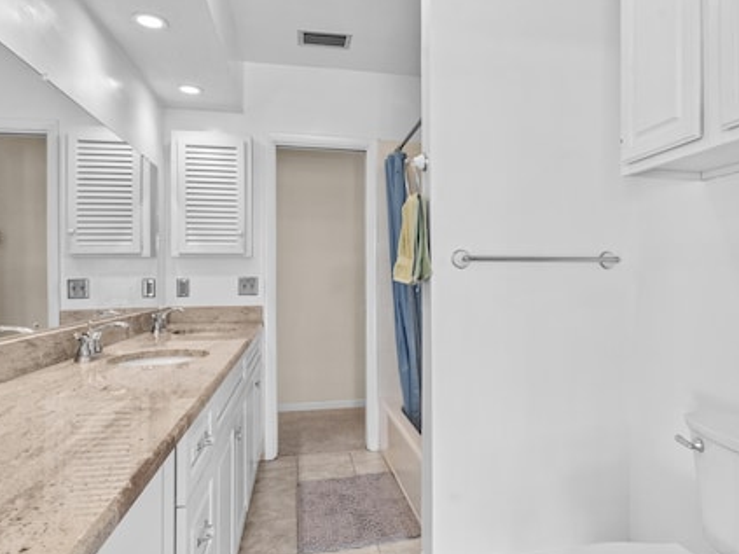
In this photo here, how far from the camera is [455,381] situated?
178cm

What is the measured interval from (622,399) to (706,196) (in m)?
0.81

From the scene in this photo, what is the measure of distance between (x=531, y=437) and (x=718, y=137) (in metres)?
1.16

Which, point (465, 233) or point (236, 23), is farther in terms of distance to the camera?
point (236, 23)

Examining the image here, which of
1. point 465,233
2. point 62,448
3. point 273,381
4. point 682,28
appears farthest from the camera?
point 273,381

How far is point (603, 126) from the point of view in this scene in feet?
6.08

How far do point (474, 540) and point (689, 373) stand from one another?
94 cm

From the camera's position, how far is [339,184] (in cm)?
432

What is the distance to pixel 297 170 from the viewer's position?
427 centimetres

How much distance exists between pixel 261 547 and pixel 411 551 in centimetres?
62

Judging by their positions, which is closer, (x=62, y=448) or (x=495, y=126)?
(x=62, y=448)

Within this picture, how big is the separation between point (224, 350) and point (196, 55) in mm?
1343

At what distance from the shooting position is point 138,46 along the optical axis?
7.74ft

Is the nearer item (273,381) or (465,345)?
(465,345)

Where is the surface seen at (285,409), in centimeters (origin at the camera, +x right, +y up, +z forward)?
(-67, -109, 434)

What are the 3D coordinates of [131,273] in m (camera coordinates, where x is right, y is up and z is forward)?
(-1.11, 0.02, 2.57)

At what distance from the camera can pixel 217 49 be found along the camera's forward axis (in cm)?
235

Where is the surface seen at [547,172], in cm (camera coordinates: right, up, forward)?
(66, 39, 182)

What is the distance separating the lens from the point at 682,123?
1.28 meters

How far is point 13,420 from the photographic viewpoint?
3.97 feet

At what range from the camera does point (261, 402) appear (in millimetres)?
3102

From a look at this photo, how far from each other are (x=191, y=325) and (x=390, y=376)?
124 cm

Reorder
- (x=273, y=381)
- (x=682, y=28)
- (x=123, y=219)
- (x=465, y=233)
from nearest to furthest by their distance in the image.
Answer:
(x=682, y=28), (x=465, y=233), (x=123, y=219), (x=273, y=381)
